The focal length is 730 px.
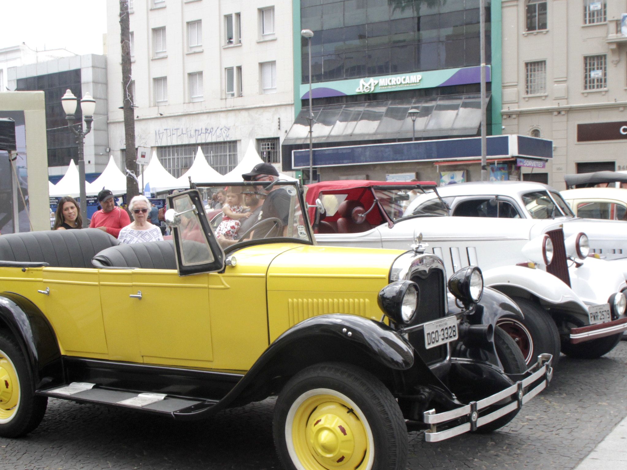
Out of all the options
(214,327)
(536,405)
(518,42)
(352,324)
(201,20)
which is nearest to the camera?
(352,324)

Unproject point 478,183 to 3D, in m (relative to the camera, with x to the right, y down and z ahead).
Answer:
(2.00, -0.62, 9.07)

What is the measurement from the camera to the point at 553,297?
19.7ft

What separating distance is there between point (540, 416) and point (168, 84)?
42.0 m

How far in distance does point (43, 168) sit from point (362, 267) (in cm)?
1773

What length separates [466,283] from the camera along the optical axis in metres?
4.41

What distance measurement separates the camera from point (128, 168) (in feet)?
51.7

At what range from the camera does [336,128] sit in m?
38.0

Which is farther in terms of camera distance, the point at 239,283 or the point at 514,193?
the point at 514,193

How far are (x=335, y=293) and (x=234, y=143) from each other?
1543 inches

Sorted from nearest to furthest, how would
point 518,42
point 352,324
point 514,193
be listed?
point 352,324 < point 514,193 < point 518,42

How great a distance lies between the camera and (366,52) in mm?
38743

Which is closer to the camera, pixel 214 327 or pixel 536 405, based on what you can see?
pixel 214 327

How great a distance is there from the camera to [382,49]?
38240 millimetres

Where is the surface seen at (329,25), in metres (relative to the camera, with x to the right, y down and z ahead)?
(0.84, -11.08, 39.70)

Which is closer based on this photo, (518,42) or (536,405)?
(536,405)

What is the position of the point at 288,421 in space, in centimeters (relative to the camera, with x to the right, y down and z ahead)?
(-13, 96, 375)

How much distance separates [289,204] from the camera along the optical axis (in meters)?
4.95

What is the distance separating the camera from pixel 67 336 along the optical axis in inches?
195

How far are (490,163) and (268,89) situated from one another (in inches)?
617

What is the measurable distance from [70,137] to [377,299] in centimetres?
5214

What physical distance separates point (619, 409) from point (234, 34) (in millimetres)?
39991

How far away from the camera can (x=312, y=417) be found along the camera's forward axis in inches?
148
